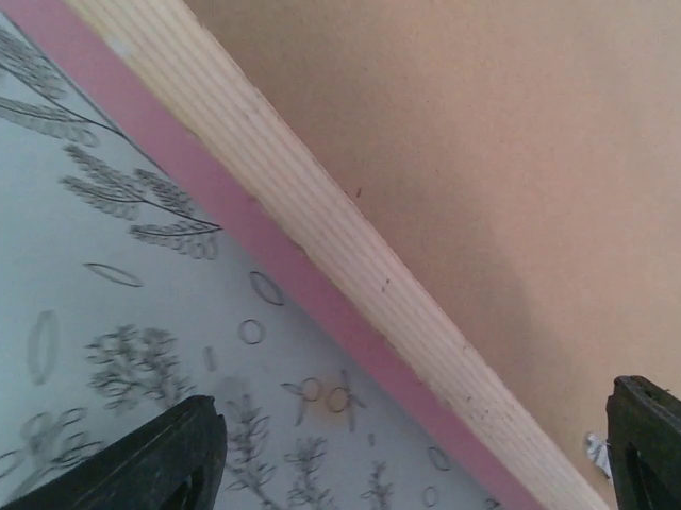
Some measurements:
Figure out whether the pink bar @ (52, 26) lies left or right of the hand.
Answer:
It's left for the pink bar @ (52, 26).
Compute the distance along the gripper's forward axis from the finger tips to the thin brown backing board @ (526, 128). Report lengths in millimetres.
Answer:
109mm ahead.
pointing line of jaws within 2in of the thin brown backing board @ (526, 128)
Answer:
no
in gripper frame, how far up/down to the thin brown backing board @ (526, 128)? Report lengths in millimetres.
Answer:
The gripper should go 42mm up.
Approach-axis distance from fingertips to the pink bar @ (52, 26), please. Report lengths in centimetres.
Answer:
Roughly 3cm.
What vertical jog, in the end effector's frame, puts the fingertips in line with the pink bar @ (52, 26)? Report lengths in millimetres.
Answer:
Move 75mm up.
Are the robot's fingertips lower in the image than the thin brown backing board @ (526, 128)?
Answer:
Yes.
